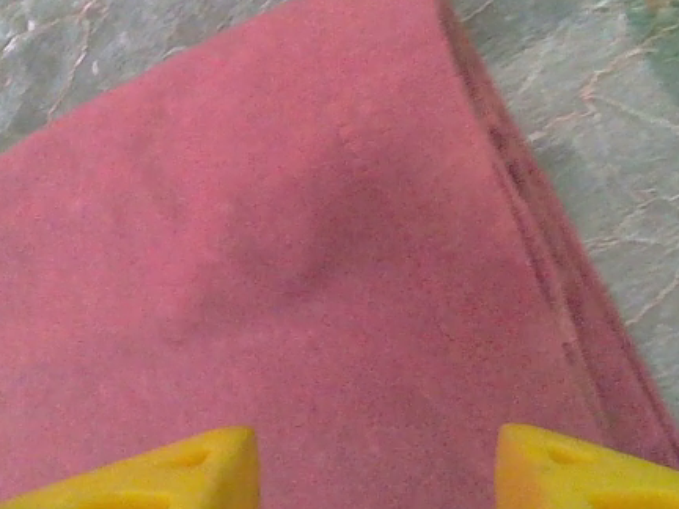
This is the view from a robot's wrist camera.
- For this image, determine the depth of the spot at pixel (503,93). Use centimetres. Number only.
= 12.0
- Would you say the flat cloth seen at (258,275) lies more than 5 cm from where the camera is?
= yes
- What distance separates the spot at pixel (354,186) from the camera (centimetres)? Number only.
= 11.3
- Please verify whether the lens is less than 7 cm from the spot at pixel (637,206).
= no
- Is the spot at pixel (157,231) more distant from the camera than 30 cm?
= no
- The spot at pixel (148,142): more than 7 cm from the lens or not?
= yes
